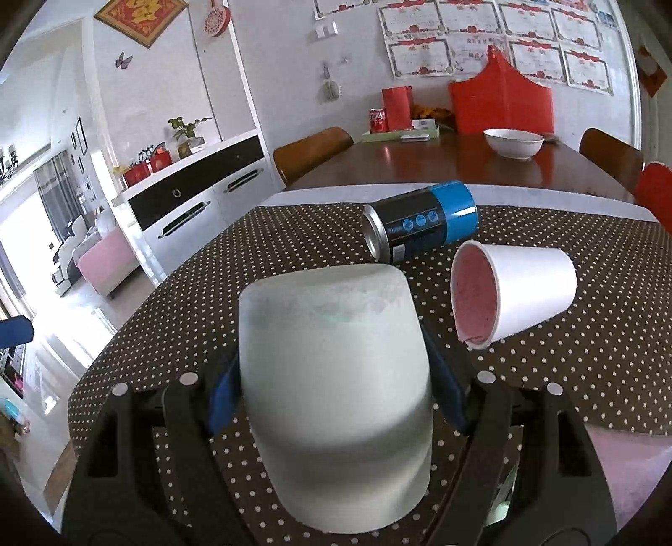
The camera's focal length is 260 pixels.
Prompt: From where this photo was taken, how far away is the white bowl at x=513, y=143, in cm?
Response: 46 centimeters

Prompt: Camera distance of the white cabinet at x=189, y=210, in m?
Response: 1.07 meters

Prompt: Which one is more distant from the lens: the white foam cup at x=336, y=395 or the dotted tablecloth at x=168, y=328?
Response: the dotted tablecloth

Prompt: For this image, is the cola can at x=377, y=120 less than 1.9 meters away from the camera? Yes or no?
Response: yes

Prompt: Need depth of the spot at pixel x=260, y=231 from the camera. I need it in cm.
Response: 42 centimeters

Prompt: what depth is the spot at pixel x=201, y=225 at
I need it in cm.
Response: 114 centimeters

